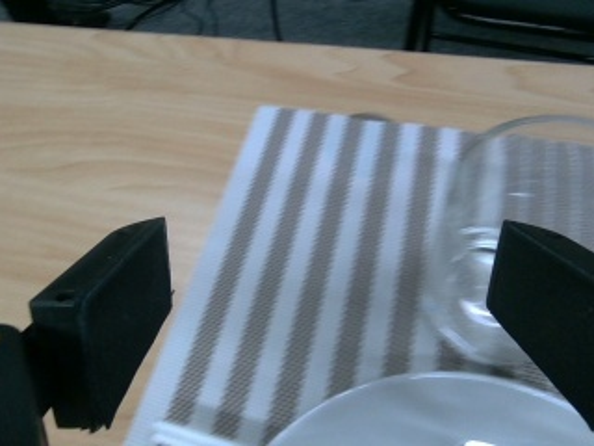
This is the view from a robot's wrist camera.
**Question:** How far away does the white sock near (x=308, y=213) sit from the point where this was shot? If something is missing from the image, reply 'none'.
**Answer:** none

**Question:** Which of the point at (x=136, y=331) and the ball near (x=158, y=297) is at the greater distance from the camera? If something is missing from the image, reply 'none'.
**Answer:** none

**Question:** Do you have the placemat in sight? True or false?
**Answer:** True.

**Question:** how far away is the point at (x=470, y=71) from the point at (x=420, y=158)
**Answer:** 8.0 cm.

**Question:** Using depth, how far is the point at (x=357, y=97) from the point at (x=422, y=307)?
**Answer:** 14.2 cm.

